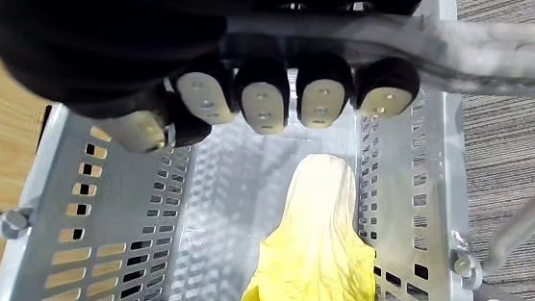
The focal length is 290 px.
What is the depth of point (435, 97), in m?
0.180
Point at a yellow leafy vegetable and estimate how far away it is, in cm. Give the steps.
Pixel: (311, 285)
Opposite edges: (268, 237), (373, 275)
Size in the image = √((373 − 268)² + (275 − 237)²) = 112 px
True size ≈ 11.0 cm
Distance from the camera = focal length × true size ÷ size in the image = 290 × 11.0 ÷ 112 = 28.5 cm
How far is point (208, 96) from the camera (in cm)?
8.5
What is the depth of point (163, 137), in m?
0.096
